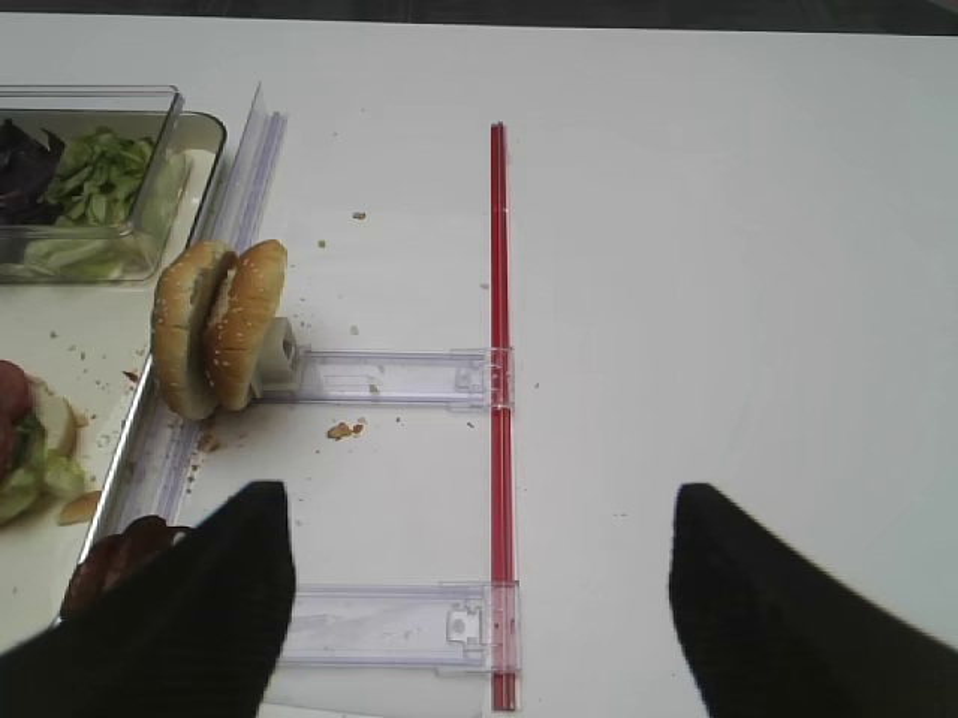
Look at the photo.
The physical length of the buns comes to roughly 8 cm.
